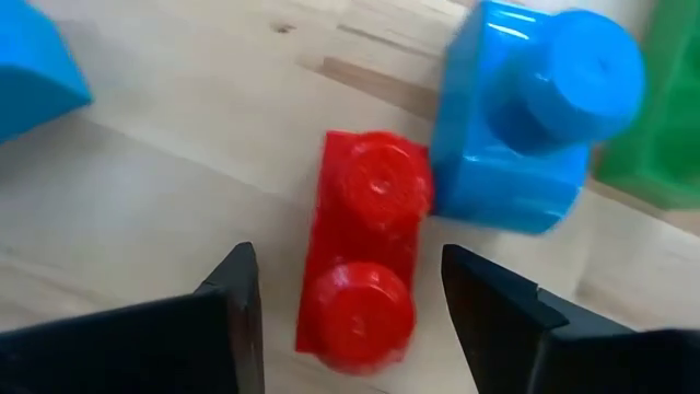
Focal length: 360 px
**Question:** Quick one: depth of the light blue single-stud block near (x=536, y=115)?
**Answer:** 7.3cm.

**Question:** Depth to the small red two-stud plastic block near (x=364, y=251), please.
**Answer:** Approximately 8.9cm.

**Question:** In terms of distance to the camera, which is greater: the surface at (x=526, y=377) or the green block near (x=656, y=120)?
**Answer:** That would be the green block near (x=656, y=120).

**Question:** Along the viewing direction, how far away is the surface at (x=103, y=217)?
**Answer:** It's roughly 11.3cm from the lens.

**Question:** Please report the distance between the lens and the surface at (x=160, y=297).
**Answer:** Depth: 11.3cm.

